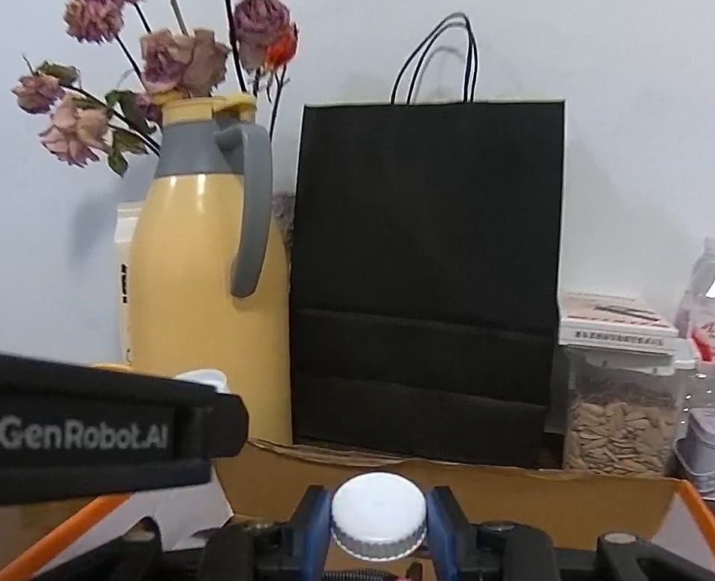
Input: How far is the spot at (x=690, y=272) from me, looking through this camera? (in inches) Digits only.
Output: 20.0
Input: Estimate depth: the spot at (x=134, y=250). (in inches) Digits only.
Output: 17.1
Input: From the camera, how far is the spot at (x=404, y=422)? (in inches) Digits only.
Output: 20.1
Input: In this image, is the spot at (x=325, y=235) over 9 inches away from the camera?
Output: yep
